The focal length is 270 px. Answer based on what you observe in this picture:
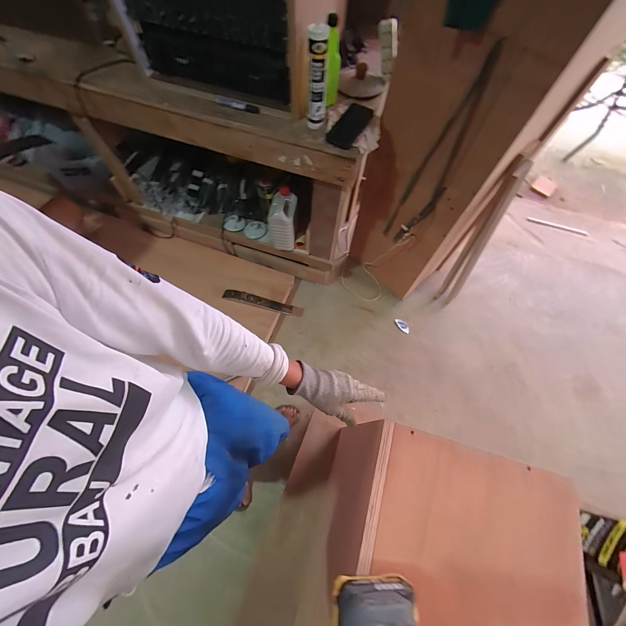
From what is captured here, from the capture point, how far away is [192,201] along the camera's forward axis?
1349 mm

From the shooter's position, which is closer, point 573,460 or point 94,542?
point 94,542

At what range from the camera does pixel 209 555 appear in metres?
1.021

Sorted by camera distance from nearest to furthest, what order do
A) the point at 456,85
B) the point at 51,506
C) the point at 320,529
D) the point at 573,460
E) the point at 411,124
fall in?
the point at 51,506 < the point at 456,85 < the point at 411,124 < the point at 320,529 < the point at 573,460

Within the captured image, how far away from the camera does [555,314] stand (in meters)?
1.460

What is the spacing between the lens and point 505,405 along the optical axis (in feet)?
4.105

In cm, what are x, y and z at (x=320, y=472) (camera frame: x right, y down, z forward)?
(3.0, 61.4, 104.9)

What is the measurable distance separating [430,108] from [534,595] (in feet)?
3.510

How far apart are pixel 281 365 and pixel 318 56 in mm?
727

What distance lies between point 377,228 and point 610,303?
1379mm

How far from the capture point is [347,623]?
339 millimetres

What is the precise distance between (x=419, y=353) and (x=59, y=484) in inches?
54.99

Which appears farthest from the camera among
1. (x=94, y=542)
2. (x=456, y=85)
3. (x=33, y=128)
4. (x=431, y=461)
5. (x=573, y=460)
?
(x=33, y=128)

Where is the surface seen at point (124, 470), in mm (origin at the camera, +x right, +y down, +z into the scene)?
(-173, 144, 250)

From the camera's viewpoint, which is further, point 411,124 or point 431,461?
point 411,124

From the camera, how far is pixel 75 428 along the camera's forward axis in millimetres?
193

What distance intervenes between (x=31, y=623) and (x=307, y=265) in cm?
131.1

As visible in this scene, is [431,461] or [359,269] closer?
[431,461]

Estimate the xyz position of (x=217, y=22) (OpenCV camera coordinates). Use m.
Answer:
(-0.233, -0.710, 0.667)

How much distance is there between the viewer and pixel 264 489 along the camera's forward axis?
1130 mm

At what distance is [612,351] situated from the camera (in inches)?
54.42

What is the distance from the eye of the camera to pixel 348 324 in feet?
4.738

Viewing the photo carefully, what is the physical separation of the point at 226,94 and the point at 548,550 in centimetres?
129.9
